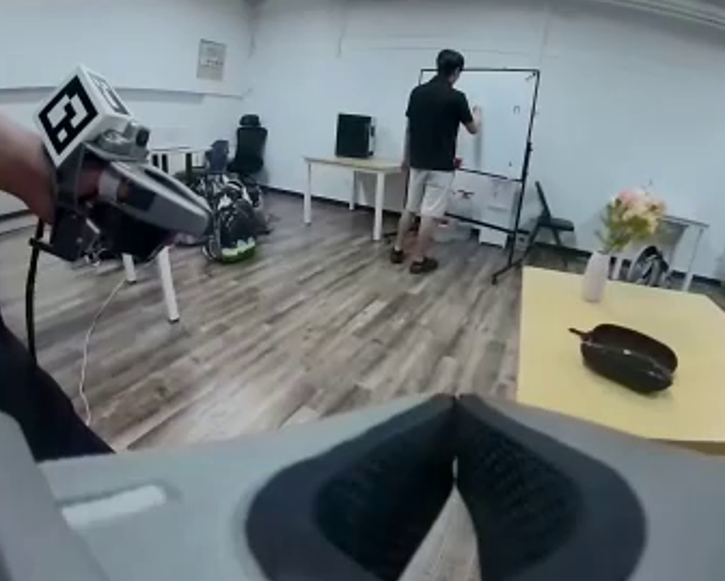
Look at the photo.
Query: Range to the case near (633,357)? (in meters) Roughly is fine. Just the number.
Result: 0.4
Query: Is it the case that the spot at pixel (380,387) is closer to the camera than the spot at pixel (380,70)?
Result: Yes
Query: Straight-line distance, the case near (633,357) to the spot at pixel (482,268)? (in meters) Roughly is fine. Just the number.
Result: 2.5
Query: Figure out whether the spot at pixel (417,93) or the spot at pixel (357,83) is nearer the camera.
Result: spot at pixel (417,93)
Query: How far from the camera would you say the spot at pixel (482,268) is? (in meters) Roughly is fine. Just the number.
Result: 2.8
